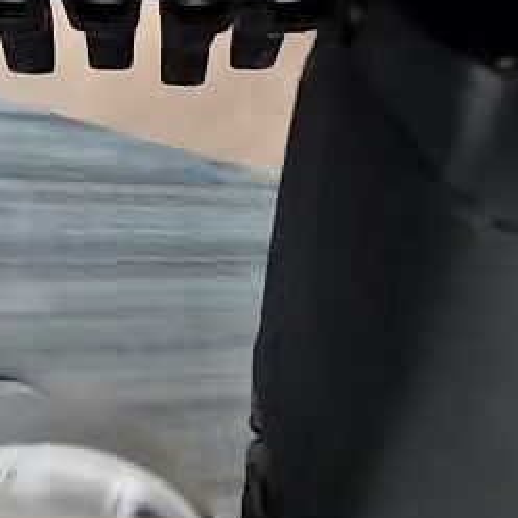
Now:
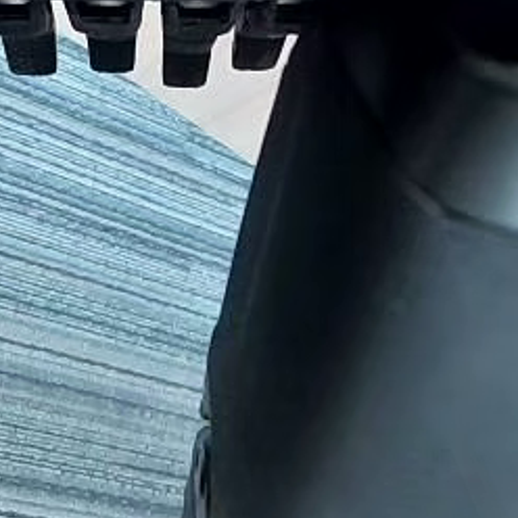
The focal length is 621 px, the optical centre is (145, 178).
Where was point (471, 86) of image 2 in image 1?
on the gripper
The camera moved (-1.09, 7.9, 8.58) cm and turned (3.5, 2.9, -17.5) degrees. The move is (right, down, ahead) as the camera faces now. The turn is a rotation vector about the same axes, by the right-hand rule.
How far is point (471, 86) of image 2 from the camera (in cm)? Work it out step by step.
Match in image 1: it moves with the camera, so can't triangulate
Depth ≈ 4.0 cm
